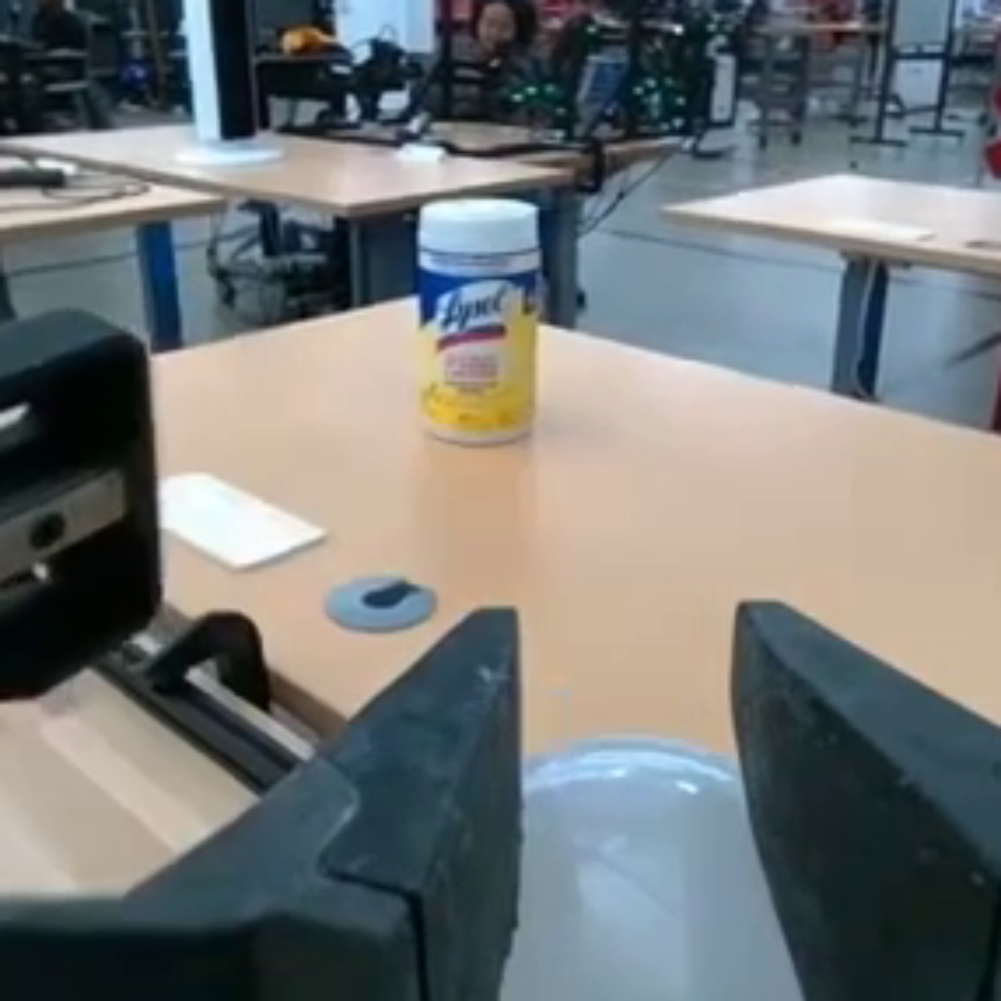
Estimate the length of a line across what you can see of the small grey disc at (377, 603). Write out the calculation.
True size ≈ 6.8 cm
Edge pixels: (327, 603), (432, 603)
Apparent size = 432 − 327 = 105 px
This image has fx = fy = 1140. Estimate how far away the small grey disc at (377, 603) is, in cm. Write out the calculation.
Depth = focal length × true size ÷ apparent size = 1140 × 6.8 ÷ 105 = 73.8 cm
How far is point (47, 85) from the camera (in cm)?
442.2
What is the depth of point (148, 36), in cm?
477.4
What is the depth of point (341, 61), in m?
3.472
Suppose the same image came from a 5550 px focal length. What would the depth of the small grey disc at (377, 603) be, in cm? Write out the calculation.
Depth = focal length × true size ÷ apparent size = 5550 × 6.8 ÷ 105 = 359.4 cm
